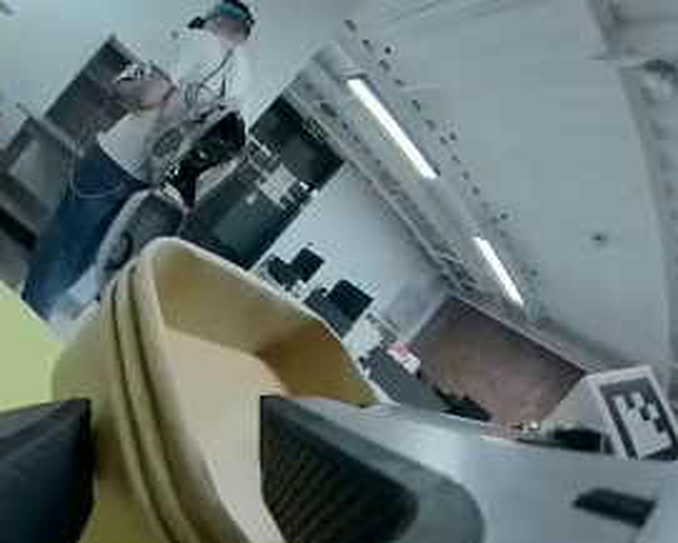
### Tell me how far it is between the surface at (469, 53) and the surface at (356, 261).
About 2.90 m

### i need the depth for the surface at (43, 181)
About 1.49 m

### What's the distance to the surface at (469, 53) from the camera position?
About 2.39 m

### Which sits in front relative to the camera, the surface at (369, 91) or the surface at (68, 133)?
The surface at (68, 133)

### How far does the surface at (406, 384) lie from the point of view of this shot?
About 2.77 m

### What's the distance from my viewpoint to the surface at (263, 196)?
About 4.21 m

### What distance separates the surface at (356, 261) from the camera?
About 4.91 m

